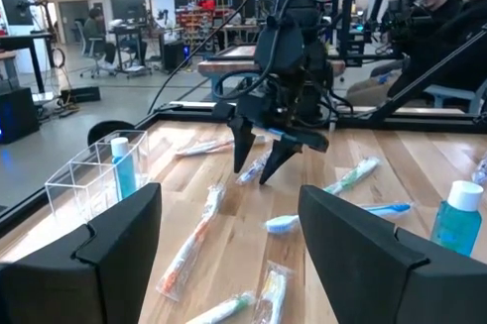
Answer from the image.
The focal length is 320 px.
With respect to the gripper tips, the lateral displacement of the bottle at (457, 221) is twenty-one centimetres right.
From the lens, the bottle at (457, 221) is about twenty-eight centimetres away.
